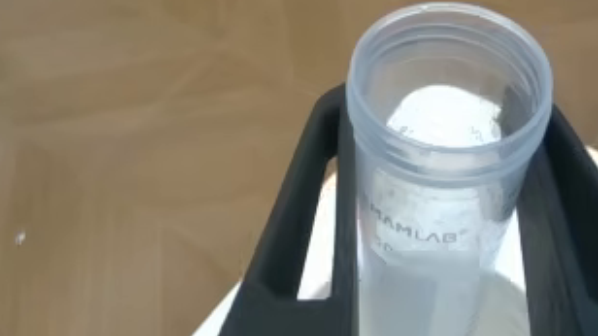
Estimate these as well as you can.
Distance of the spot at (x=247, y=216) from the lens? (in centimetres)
115 centimeters

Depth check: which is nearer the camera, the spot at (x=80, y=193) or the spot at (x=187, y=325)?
the spot at (x=187, y=325)

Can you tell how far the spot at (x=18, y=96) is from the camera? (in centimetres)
141 centimeters

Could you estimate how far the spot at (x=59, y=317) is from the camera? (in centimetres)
109 centimeters

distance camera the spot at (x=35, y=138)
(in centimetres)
133 centimeters

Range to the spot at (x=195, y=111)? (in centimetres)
132 centimeters

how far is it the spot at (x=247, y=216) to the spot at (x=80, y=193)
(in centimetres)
33 centimeters

